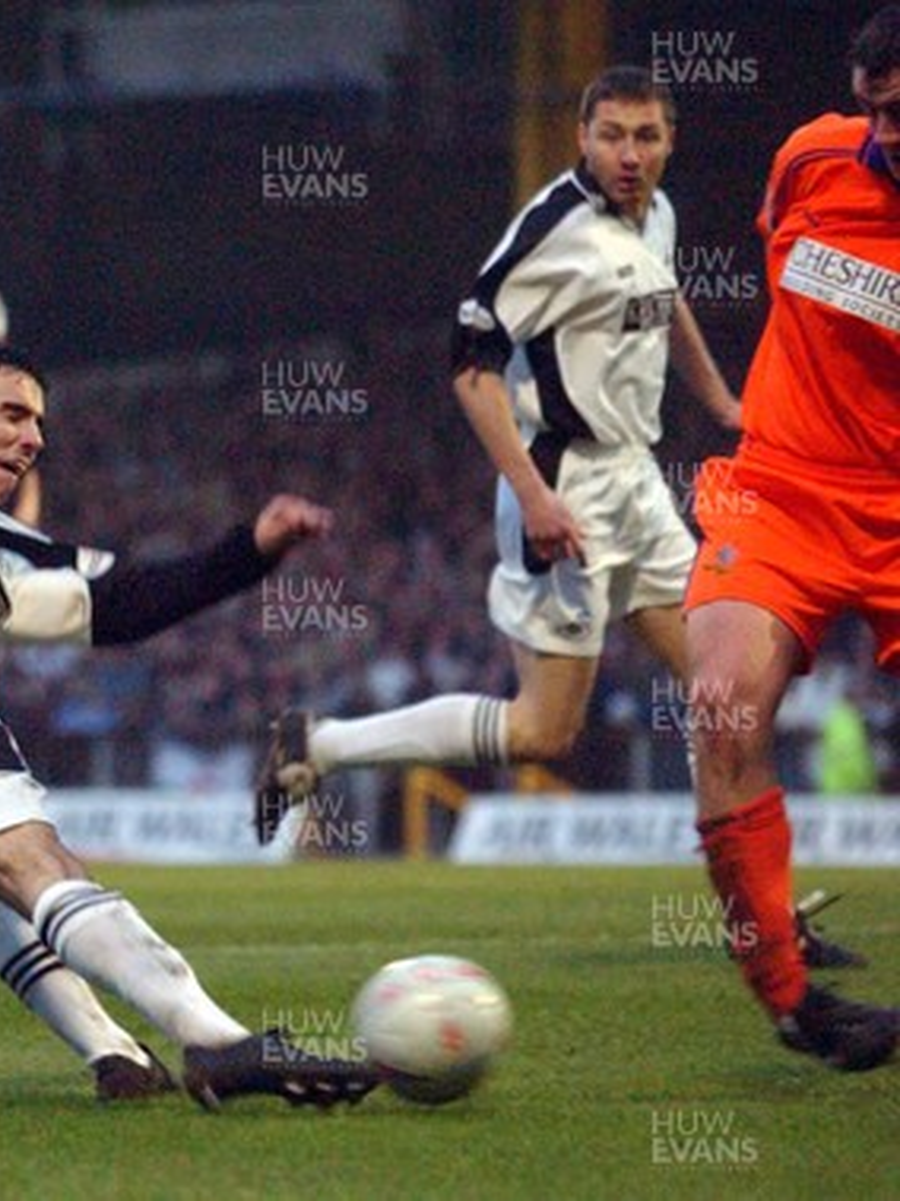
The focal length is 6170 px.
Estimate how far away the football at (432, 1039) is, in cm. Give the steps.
Endpoints: (352, 1027), (513, 1027)
Actual size ≈ 31.7 cm
Size in pixels = 513 − 352 = 161 px
Depth = focal length × actual size / size in pixels = 6170 × 31.7 / 161 = 1214.8 cm
